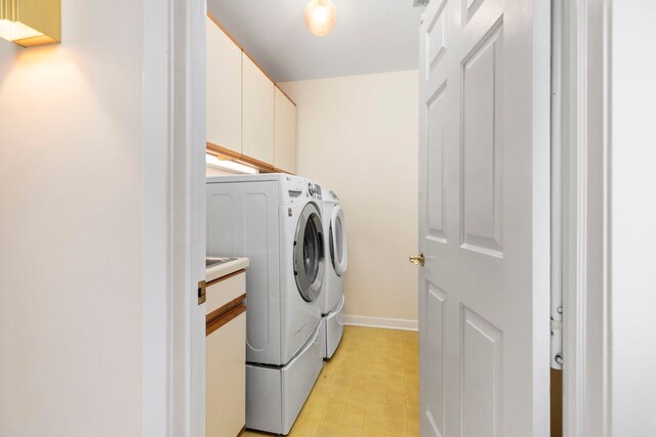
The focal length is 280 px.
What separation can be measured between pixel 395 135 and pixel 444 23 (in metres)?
1.82

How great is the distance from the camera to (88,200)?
60cm

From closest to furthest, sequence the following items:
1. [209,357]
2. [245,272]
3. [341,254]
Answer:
[209,357], [245,272], [341,254]

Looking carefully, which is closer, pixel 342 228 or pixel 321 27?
pixel 321 27

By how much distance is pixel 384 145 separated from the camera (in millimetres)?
2795

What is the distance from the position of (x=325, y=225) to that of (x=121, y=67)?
1.57m

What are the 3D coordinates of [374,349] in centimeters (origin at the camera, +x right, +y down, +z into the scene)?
(39, 109, 234)

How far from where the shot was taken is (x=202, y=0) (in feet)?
2.05

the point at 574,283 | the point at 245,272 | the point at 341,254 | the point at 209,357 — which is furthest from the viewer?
the point at 341,254

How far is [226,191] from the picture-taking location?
148 centimetres

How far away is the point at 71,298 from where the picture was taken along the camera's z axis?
0.62 m

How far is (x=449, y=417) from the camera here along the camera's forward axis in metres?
0.93

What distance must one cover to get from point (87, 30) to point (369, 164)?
2.42 m

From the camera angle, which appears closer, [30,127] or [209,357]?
[30,127]

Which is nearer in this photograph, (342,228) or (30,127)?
(30,127)

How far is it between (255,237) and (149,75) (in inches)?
38.2

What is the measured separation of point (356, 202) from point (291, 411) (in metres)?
1.89

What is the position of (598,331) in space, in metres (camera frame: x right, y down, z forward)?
(0.40, 0.17, 0.42)

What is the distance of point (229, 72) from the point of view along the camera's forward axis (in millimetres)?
1690

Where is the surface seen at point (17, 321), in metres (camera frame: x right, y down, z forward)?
(-0.72, 0.24, 0.66)

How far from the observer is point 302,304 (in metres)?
1.59

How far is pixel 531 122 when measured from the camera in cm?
52

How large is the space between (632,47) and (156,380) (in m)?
0.98
